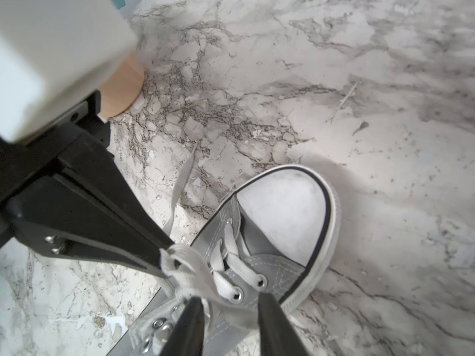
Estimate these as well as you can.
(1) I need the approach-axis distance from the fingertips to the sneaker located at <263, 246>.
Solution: Roughly 4.5 centimeters ahead of the tips.
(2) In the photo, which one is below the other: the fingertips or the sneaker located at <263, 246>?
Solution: The fingertips appear below the sneaker located at <263, 246> in the photo.
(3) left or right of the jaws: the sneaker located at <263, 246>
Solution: Looks like right.
